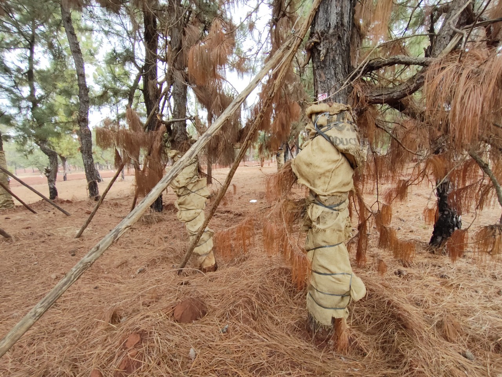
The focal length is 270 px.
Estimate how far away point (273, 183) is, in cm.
165.8
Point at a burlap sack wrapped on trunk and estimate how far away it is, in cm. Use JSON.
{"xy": [329, 209], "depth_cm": 143.4}
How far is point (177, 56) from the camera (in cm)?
275.8
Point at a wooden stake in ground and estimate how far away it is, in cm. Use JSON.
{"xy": [100, 200], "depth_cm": 344.0}
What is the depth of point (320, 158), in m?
1.391
